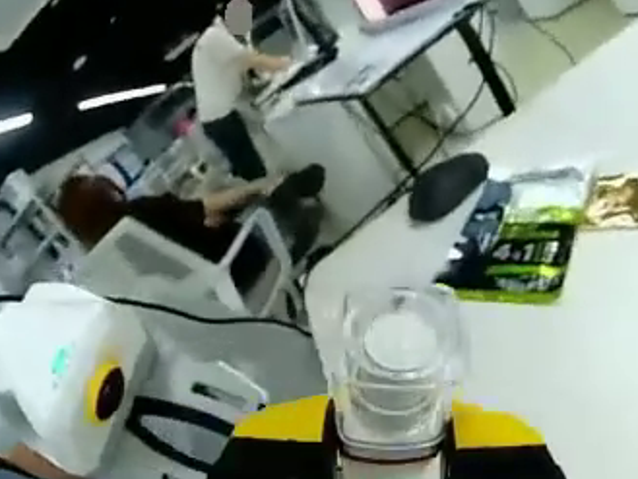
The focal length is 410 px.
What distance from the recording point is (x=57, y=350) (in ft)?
0.38

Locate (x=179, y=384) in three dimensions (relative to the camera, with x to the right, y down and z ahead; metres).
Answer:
(-0.068, 0.069, 0.180)

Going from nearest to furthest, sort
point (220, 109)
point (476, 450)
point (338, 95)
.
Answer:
point (476, 450) → point (338, 95) → point (220, 109)

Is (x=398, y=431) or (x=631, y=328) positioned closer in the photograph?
(x=398, y=431)

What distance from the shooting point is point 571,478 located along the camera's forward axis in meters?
0.15

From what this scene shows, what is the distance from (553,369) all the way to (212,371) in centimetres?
18.7

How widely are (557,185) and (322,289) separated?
25.6cm

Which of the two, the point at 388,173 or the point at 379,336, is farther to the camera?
the point at 388,173

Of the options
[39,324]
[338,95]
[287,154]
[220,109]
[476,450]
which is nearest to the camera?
[476,450]

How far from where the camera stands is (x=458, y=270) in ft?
1.04

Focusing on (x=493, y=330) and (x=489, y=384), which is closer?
(x=489, y=384)

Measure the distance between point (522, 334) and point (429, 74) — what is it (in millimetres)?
1776

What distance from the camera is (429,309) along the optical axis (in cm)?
8.5

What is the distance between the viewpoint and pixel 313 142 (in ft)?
5.62

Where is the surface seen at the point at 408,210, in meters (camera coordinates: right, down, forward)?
(0.098, -0.032, 0.443)

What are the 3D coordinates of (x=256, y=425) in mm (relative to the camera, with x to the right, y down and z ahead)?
(-16, 43, 89)

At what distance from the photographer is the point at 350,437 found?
0.09m

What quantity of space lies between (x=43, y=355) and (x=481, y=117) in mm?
2024

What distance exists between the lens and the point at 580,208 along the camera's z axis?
0.881 ft

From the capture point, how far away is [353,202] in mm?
1861

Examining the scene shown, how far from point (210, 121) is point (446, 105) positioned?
3.968 feet

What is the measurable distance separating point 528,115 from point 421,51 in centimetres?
18.1

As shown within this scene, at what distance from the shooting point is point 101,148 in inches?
169.72
